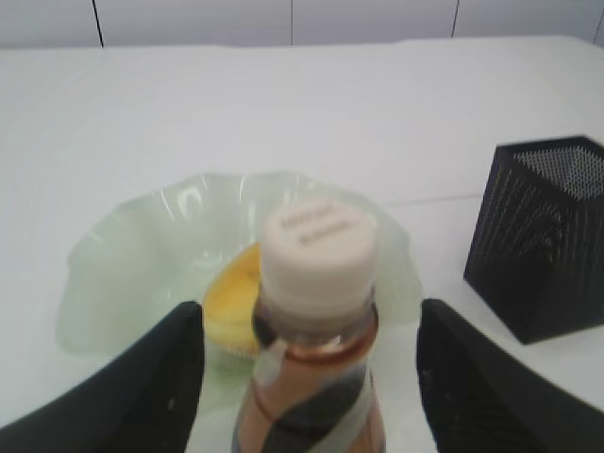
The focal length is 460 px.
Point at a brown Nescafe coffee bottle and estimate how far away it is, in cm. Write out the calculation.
Pixel: (309, 403)
Opposite edges: (254, 326), (377, 326)
Size in pixels = 377 - 254 = 123 px
Actual size ≈ 3.2 cm
Depth = focal length · actual size / size in pixels = 460 · 3.2 / 123 = 12.0 cm
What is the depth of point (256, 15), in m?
1.008
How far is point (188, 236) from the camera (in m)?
0.351
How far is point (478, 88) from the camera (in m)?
0.750
